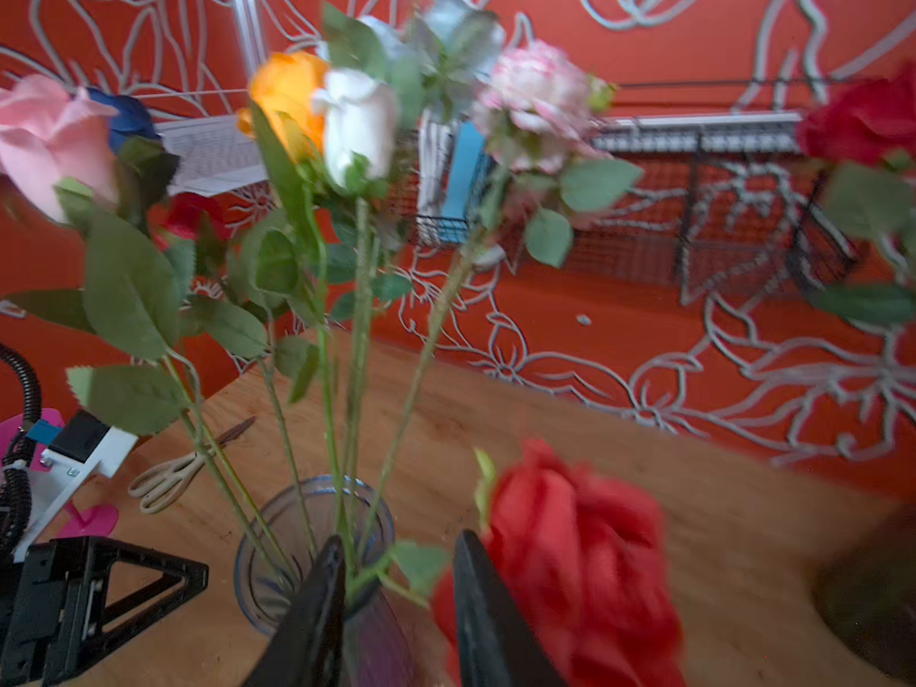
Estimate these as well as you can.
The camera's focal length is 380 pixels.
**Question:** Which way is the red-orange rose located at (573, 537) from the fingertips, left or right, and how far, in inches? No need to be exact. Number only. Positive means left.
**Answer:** -2

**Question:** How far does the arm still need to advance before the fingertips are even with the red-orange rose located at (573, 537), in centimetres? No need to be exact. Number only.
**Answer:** 1

